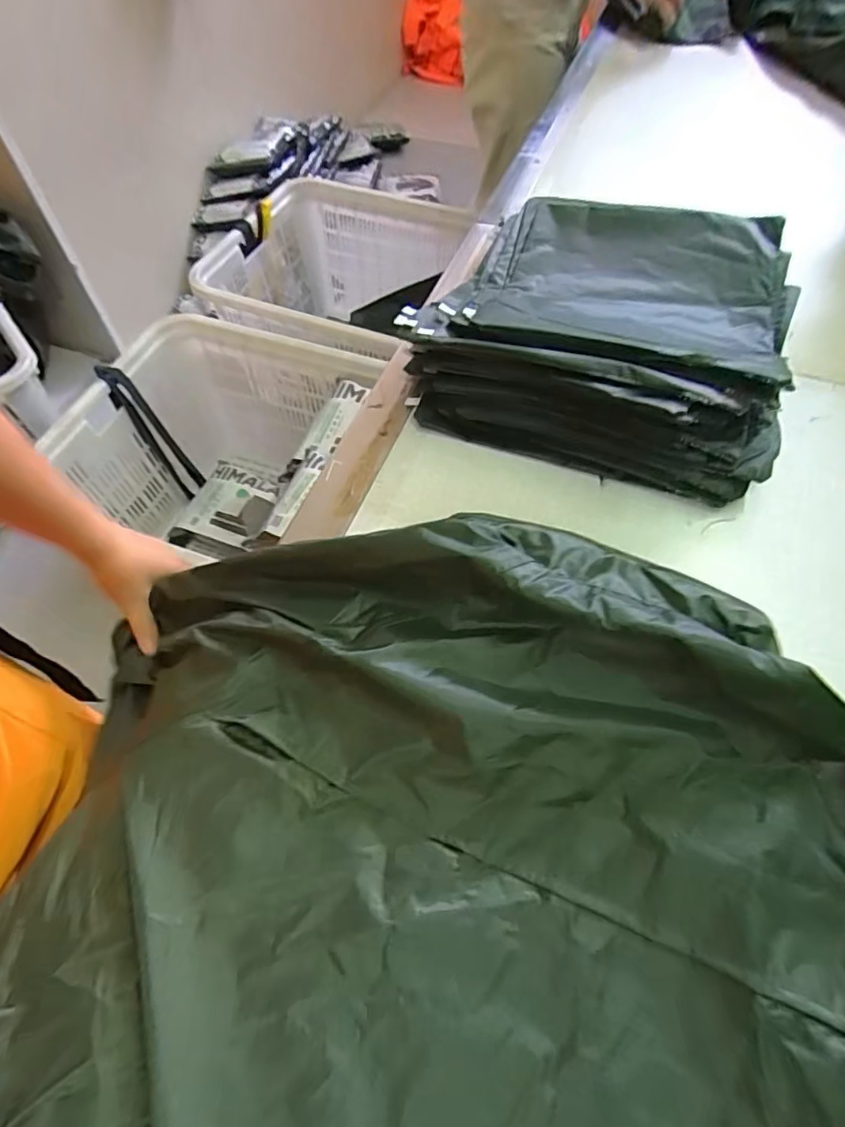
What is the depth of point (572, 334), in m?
0.524
